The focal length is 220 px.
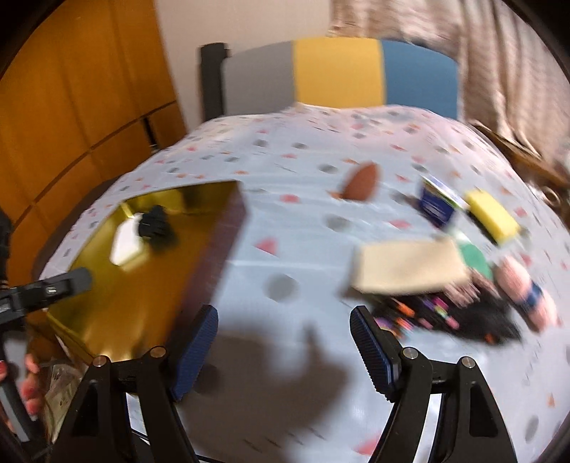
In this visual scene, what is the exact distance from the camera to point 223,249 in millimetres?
235

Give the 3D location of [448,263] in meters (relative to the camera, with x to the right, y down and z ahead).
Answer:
(0.140, 0.012, 0.147)

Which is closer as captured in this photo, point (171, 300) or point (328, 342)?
point (328, 342)

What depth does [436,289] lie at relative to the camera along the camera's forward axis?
158 mm

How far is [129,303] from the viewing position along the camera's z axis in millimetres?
230

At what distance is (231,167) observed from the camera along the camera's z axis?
0.433 metres

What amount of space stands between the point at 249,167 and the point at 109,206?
418mm

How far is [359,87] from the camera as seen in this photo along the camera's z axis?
0.690 meters

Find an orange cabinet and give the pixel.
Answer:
(71, 89)

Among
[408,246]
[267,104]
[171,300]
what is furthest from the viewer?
[267,104]

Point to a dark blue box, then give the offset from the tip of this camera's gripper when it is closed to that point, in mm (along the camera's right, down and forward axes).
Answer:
[436, 207], offset (214, -95, 119)

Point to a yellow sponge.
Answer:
[493, 216]

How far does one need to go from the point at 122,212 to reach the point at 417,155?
653 millimetres

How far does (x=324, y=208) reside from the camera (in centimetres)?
29.4

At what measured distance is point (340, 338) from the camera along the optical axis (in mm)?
177

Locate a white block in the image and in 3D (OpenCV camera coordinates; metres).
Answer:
(125, 242), at (-0.253, -0.010, 0.285)

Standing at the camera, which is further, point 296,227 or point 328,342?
point 296,227

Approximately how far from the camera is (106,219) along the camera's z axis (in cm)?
30.7

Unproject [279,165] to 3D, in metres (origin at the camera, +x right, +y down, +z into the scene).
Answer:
(-0.007, -0.163, 0.409)

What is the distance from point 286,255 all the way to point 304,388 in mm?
144

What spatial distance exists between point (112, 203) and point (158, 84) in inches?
41.45

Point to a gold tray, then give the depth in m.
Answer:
(118, 306), 0.229 m

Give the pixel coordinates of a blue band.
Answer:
[532, 297]
